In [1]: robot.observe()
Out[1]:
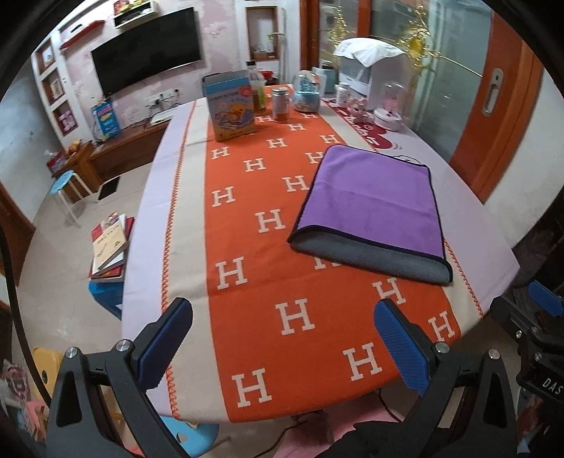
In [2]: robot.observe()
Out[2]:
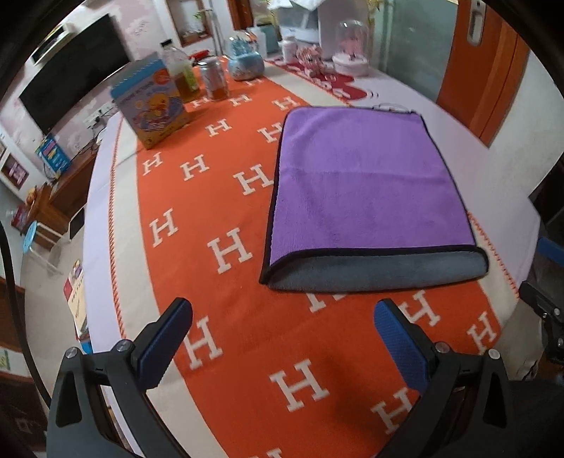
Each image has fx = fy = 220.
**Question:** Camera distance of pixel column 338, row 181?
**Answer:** 275 millimeters

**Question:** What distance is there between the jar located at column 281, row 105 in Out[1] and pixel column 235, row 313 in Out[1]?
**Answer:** 573 millimeters

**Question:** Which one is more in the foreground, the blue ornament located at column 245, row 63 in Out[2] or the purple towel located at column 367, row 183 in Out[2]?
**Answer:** The purple towel

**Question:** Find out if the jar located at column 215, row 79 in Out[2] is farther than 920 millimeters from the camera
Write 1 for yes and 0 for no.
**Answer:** 0

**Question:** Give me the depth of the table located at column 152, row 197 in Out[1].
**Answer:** 437 millimeters

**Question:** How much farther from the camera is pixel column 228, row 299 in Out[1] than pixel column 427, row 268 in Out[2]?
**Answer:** 100 millimeters

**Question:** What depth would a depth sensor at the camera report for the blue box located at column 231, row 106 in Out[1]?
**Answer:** 483 millimeters

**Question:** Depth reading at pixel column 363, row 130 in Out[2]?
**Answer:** 318 millimeters

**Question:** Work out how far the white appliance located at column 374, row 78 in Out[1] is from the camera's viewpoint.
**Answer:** 551 millimeters

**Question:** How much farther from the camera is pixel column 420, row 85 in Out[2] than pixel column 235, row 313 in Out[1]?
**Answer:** 162 millimeters

